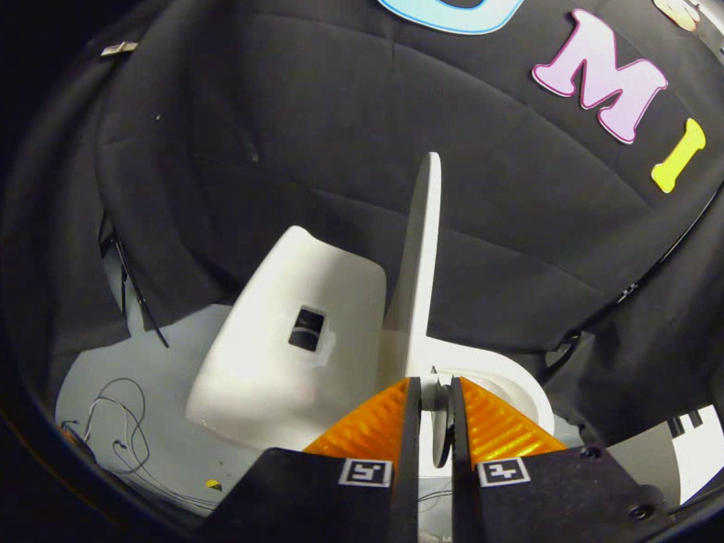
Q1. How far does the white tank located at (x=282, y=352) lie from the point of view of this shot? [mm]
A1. Around 315 mm.

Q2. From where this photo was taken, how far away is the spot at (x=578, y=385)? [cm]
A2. Around 100.8 cm.

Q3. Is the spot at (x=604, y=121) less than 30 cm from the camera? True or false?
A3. False.

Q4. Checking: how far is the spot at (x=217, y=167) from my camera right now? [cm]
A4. Around 57.7 cm.

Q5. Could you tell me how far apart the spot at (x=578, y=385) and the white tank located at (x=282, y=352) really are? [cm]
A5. Around 134.6 cm.

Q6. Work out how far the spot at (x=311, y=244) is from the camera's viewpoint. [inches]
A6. Around 19.0 in.

